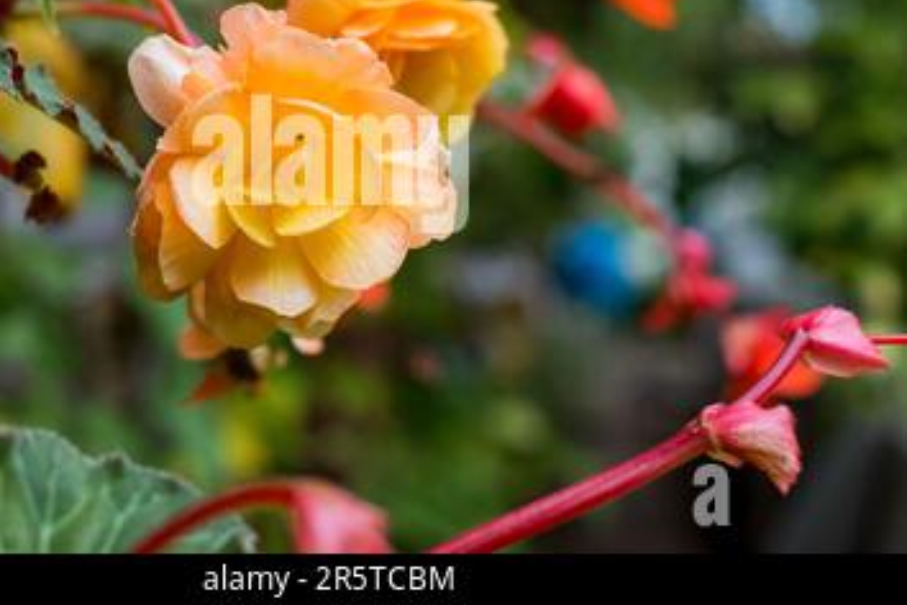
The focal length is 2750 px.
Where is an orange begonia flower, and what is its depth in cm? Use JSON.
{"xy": [280, 180], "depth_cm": 63.2}
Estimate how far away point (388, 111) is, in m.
0.640
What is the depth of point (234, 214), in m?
0.633
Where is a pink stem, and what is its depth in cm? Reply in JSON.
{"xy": [613, 478], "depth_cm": 63.2}
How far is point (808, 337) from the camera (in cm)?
64.6
